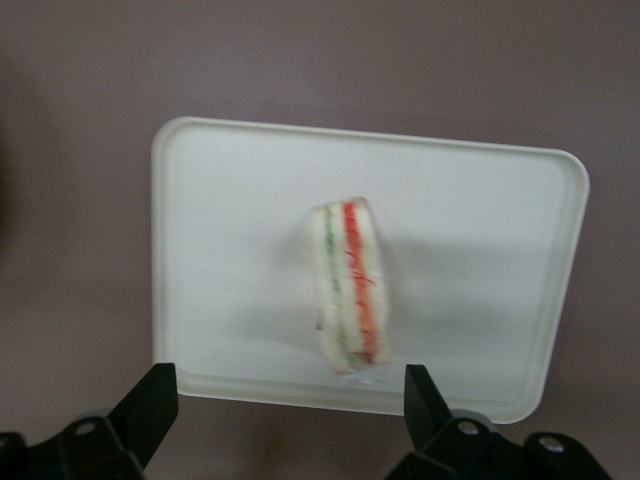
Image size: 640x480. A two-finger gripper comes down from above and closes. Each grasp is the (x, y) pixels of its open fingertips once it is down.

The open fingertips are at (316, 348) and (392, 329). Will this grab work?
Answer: Yes

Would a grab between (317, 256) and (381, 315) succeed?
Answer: No

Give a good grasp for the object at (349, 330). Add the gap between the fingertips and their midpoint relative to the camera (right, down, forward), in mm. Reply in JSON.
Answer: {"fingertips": [[306, 290], [394, 281]], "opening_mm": 72, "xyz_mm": [22, 33, 318]}

